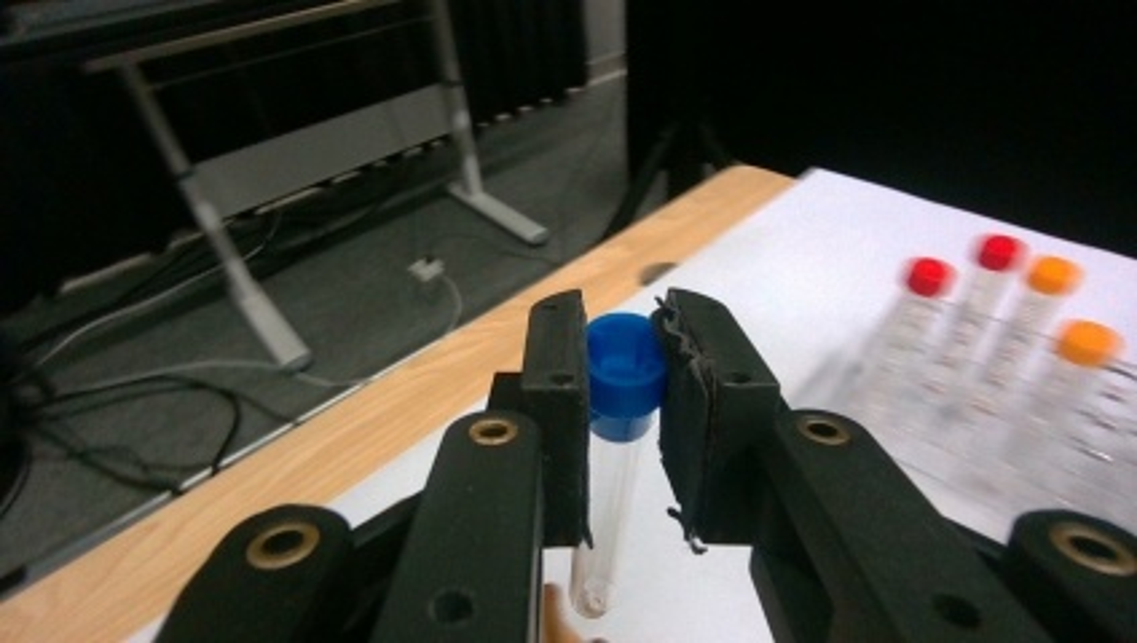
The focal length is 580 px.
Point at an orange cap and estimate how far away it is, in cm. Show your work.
Pixel: (1087, 346)
Endpoints: (1078, 365), (1098, 324)
Size in pixels = √((1098 − 1078)² + (365 − 324)²) = 46 px
Real size ≈ 2.0 cm
Distance from the camera = focal length × real size / size in pixels = 580 × 2.0 / 46 = 25.2 cm
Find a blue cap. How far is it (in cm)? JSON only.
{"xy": [626, 354], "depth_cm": 9.4}
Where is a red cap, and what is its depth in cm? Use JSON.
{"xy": [929, 274], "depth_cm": 28.7}
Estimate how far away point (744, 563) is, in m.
0.31
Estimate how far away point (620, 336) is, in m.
0.10
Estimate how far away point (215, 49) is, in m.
1.53
